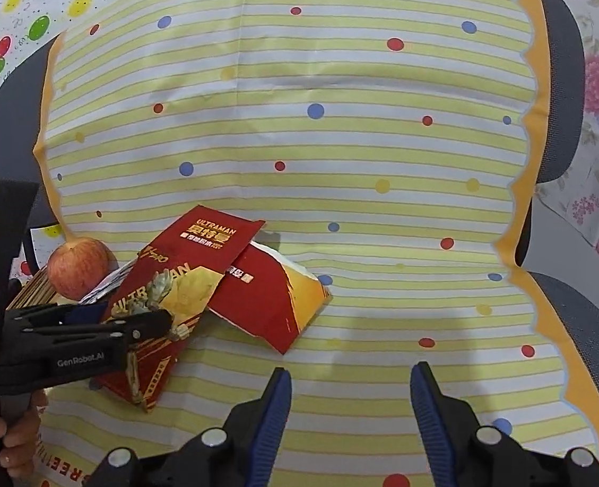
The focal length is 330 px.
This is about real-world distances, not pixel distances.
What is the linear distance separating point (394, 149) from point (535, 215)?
477mm

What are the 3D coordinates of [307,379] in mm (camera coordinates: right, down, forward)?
(4, 90, 205)

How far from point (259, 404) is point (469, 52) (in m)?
0.320

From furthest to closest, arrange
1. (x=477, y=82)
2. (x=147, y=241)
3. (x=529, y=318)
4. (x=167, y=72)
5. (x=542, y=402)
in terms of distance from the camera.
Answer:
(x=147, y=241)
(x=167, y=72)
(x=477, y=82)
(x=529, y=318)
(x=542, y=402)

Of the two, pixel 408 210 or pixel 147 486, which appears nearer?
pixel 147 486

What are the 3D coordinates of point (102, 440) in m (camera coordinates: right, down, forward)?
(-0.140, 0.121, 0.161)

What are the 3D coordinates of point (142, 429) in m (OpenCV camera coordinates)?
(-0.108, 0.113, 0.169)

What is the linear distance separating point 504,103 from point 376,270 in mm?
211

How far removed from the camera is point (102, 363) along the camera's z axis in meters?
0.161

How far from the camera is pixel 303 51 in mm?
262

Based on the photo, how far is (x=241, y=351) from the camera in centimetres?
22.8

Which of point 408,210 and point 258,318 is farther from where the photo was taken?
point 408,210

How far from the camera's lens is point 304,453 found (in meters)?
0.157

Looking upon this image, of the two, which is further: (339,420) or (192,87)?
(192,87)

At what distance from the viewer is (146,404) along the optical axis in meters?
0.183

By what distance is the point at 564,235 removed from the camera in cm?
46.4

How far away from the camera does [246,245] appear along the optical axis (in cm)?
27.9

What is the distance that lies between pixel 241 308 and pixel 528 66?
34.0cm

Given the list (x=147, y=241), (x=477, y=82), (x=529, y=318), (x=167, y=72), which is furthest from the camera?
(x=147, y=241)

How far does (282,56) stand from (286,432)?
29.7cm

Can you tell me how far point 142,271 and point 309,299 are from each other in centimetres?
13.9

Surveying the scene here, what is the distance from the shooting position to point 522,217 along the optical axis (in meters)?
0.291

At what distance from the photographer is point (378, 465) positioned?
14.6 cm
